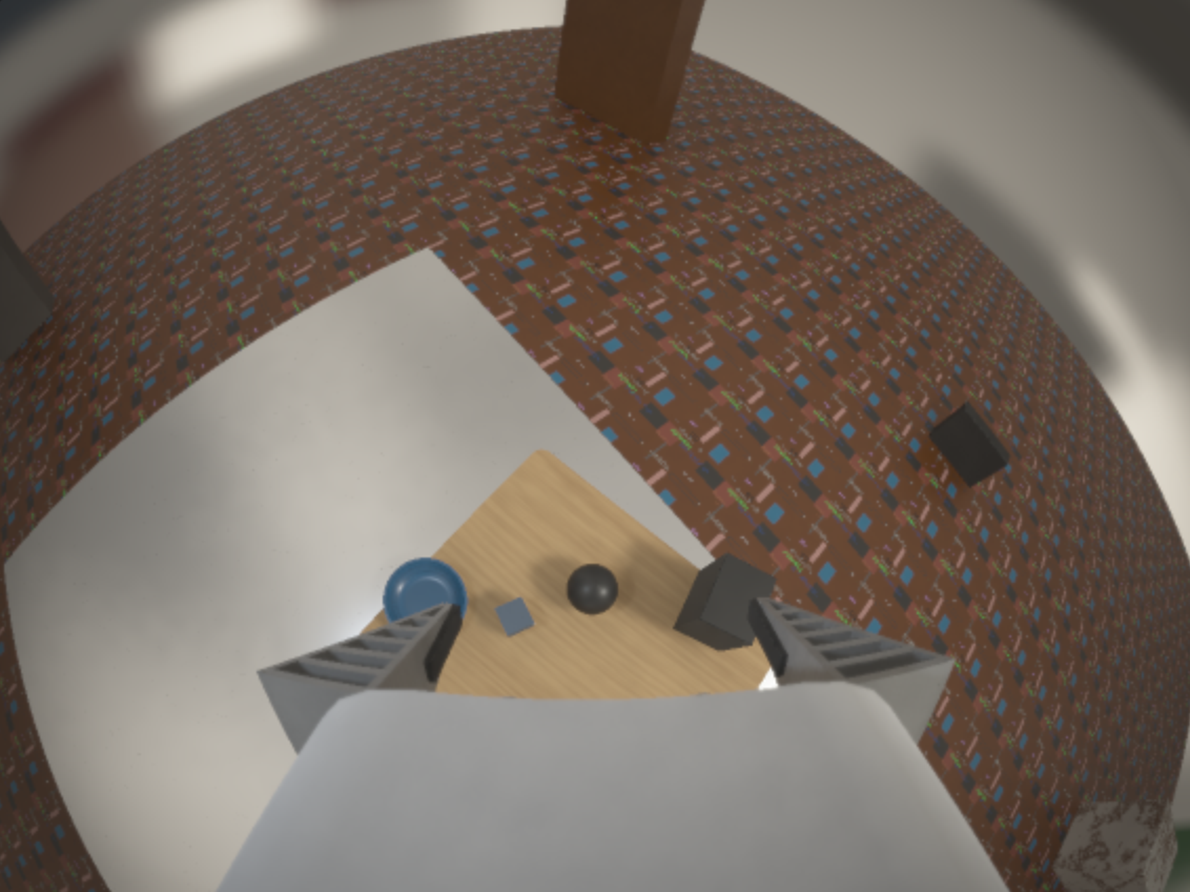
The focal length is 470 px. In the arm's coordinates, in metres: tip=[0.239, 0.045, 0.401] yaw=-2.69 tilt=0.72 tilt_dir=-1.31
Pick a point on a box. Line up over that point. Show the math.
Box: at (724, 602)
Where the gripper would land if lowered straight down: (552, 655)
Error right in the picture ≈ 0.145 m
Error up in the picture ≈ 0.038 m
Picture right, in the arm's axes = (cos(yaw), sin(yaw)) = (cos(-2.69), sin(-2.69)) = (-0.900, -0.436)
Picture up, in the arm's axes = (-sin(yaw), cos(yaw)) = (0.436, -0.900)
Move = error right × picture right + error up × picture up = 0.145 × (-0.900, -0.436) + 0.038 × (0.436, -0.900) = (-0.114, -0.097) m
New position = tip + move = (0.239, 0.045) + (-0.114, -0.097) = (0.125, -0.052) m
Distance to move = √((-0.114)² + (-0.097)²) = 0.150 m
Lined up already (within 0.02 m)? 0.150 ≥ 0.02, so no
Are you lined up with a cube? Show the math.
Cube: at (514, 617)
Where the gripper would land if lowered straight down: (552, 655)
Error right in the picture ≈ -0.037 m
Error up in the picture ≈ 0.034 m
Picture right, in the arm's axes = (cos(yaw), sin(yaw)) = (cos(-2.69), sin(-2.69)) = (-0.900, -0.436)
Picture up, in the arm's axes = (-sin(yaw), cos(yaw)) = (0.436, -0.900)
Move = error right × picture right + error up × picture up = -0.037 × (-0.900, -0.436) + 0.034 × (0.436, -0.900) = (0.048, -0.014) m
New position = tip + move = (0.239, 0.045) + (0.048, -0.014) = (0.287, 0.031) m
Distance to move = √(0.048² + (-0.014)²) = 0.050 m
Lined up (within 0.02 m)? 0.050 ≥ 0.02, so no
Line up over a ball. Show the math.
Ball: at (591, 590)
Where the gripper would land if lowered straight down: (552, 655)
Error right in the picture ≈ 0.032 m
Error up in the picture ≈ 0.058 m
Picture right, in the arm's axes = (cos(yaw), sin(yaw)) = (cos(-2.69), sin(-2.69)) = (-0.900, -0.436)
Picture up, in the arm's axes = (-sin(yaw), cos(yaw)) = (0.436, -0.900)
Move = error right × picture right + error up × picture up = 0.032 × (-0.900, -0.436) + 0.058 × (0.436, -0.900) = (-0.004, -0.066) m
New position = tip + move = (0.239, 0.045) + (-0.004, -0.066) = (0.235, -0.021) m
Distance to move = √((-0.004)² + (-0.066)²) = 0.066 m
Lined up already (within 0.02 m)? 0.066 ≥ 0.02, so no
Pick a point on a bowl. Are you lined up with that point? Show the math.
Bowl: at (421, 588)
Where the gripper would land if lowered straight down: (552, 655)
Error right in the picture ≈ -0.130 m
Error up in the picture ≈ 0.060 m
Picture right, in the arm's axes = (cos(yaw), sin(yaw)) = (cos(-2.69), sin(-2.69)) = (-0.900, -0.436)
Picture up, in the arm's axes = (-sin(yaw), cos(yaw)) = (0.436, -0.900)
Move = error right × picture right + error up × picture up = -0.130 × (-0.900, -0.436) + 0.060 × (0.436, -0.900) = (0.143, 0.003) m
New position = tip + move = (0.239, 0.045) + (0.143, 0.003) = (0.382, 0.048) m
Distance to move = √(0.143² + 0.003²) = 0.143 m
Lined up (within 0.02 m)? 0.143 ≥ 0.02, so no
